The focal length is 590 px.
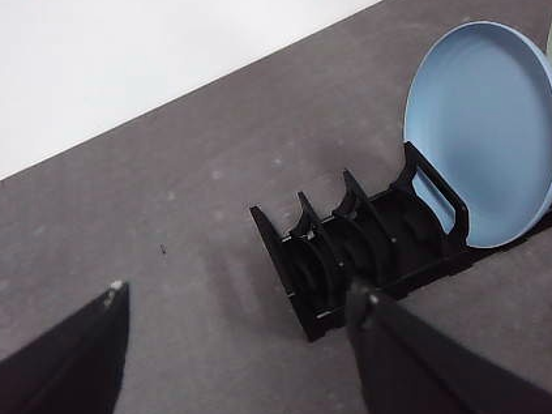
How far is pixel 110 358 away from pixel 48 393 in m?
0.03

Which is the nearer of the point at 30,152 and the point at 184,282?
the point at 184,282

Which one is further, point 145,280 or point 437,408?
point 145,280

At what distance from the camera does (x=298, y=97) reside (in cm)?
82.0

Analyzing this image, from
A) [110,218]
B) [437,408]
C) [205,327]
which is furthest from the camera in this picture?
[110,218]

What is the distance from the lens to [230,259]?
0.67 metres

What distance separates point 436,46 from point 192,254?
1.130 feet

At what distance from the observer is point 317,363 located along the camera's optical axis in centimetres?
55.8

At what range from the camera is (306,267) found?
613 mm

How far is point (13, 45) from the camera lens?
763 millimetres

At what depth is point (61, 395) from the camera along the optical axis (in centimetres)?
9.2

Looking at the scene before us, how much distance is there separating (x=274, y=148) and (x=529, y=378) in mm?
396

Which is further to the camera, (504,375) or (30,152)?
(30,152)

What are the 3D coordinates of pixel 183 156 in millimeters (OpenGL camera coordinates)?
(-127, 70, -805)

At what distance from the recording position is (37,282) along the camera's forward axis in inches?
28.38

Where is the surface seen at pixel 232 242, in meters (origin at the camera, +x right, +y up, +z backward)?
(-0.050, -0.041, -0.681)

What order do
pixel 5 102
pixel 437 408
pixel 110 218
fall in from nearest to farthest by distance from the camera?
pixel 437 408
pixel 110 218
pixel 5 102

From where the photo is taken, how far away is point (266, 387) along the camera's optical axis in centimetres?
55.6

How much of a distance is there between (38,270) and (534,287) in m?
0.56

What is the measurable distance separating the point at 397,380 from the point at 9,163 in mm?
884

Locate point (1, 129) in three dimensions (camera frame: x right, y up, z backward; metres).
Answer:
(-0.397, 0.112, -0.837)

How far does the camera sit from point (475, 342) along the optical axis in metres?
0.53

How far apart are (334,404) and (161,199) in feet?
1.17
